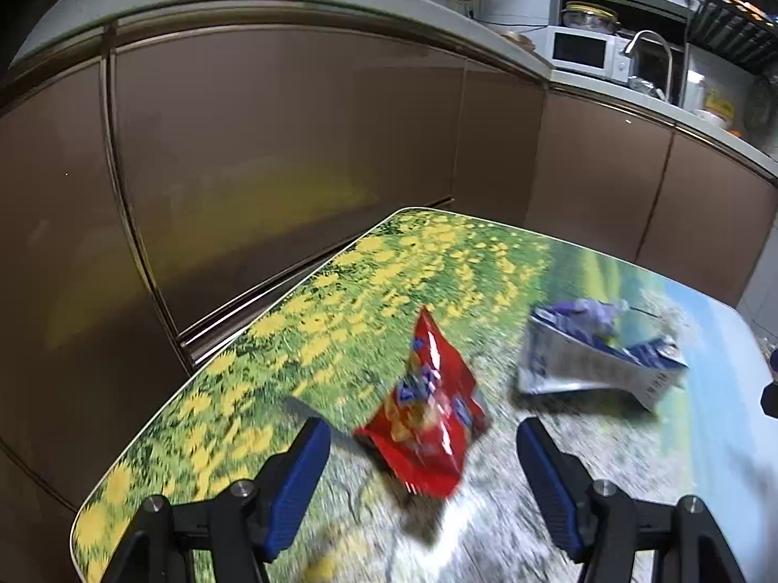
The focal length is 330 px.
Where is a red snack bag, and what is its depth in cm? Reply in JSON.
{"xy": [429, 418], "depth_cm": 14.1}
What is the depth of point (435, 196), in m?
0.60
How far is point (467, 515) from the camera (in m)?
0.16
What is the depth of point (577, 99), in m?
0.80
